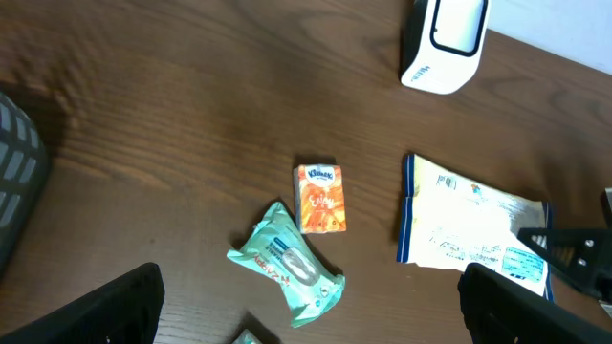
**For someone behind the camera facing the same way, is the cream snack bag at (464, 218) on their left-hand side?**
no

**Is a small rightward camera yaw a good way to centre the cream snack bag at (464, 218)?**
yes

**Would the part of the grey basket at (24, 159) survive a crop that discards the left half of the image?**
no

